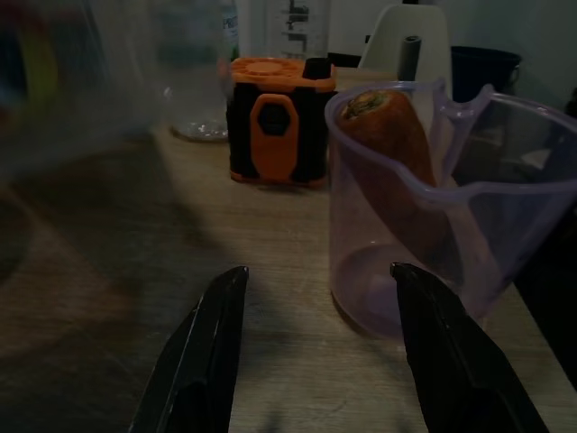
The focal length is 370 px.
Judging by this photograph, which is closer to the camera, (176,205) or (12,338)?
(12,338)

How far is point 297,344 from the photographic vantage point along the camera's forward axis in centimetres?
19.3

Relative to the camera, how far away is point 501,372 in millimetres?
67

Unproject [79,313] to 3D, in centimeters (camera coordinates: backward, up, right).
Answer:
(-20.5, -5.8, -11.8)

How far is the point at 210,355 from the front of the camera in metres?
0.070

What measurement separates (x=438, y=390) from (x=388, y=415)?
10.4 centimetres

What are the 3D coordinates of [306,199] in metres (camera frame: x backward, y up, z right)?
(-0.307, 0.010, 0.015)

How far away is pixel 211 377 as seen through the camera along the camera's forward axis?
0.068m

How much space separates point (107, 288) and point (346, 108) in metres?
0.176

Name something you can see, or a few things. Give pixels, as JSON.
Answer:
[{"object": "carrot", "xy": [397, 153]}]

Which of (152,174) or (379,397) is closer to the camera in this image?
(379,397)

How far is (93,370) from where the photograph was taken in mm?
178

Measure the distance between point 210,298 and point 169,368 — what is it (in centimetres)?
2.0

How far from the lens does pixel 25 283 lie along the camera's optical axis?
0.727 feet

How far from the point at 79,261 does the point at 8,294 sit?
4.0 centimetres

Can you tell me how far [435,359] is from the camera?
0.079 m

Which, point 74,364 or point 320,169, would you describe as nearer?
point 74,364

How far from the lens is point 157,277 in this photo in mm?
230
